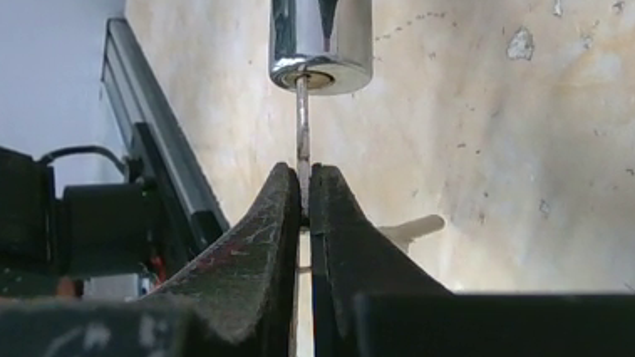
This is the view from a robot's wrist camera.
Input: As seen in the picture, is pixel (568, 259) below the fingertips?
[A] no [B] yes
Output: B
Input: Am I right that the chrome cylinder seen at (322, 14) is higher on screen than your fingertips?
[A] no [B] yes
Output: B
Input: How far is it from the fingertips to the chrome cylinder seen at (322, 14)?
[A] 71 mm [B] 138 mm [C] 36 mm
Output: C
